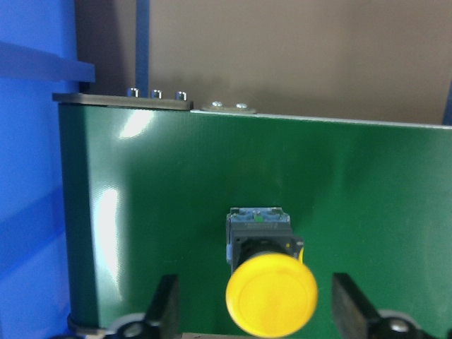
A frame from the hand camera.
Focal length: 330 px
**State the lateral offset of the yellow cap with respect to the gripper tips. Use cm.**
0.7 cm right

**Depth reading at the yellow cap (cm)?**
14.5 cm

